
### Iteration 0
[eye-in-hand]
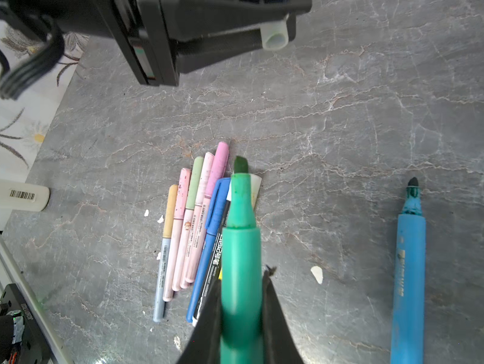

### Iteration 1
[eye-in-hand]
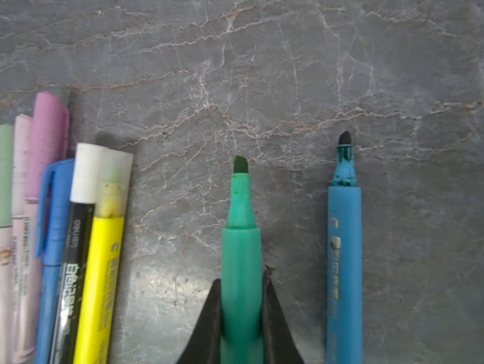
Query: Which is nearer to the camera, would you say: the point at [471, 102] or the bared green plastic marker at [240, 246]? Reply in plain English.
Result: The bared green plastic marker at [240, 246], it seems.
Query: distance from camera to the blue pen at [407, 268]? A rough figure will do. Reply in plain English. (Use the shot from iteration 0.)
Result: Around 0.13 meters.
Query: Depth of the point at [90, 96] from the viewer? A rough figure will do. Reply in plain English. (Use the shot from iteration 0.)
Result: I'd estimate 0.45 meters.
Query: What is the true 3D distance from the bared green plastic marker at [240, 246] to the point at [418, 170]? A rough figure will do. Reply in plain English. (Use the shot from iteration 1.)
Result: approx 0.10 meters
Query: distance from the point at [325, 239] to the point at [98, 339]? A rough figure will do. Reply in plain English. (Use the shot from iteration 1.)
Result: Estimated: 0.13 meters.
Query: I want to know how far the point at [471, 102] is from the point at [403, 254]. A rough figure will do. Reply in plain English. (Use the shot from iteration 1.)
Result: ~0.08 meters
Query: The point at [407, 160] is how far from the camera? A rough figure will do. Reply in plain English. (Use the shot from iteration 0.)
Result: Depth: 0.16 meters.
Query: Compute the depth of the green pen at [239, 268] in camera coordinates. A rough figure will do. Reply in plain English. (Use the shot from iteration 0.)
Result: Around 0.07 meters.
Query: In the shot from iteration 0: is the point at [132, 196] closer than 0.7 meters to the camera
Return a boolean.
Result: true
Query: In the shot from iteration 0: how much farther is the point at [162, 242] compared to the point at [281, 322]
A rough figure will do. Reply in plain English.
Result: My estimate is 0.17 meters.
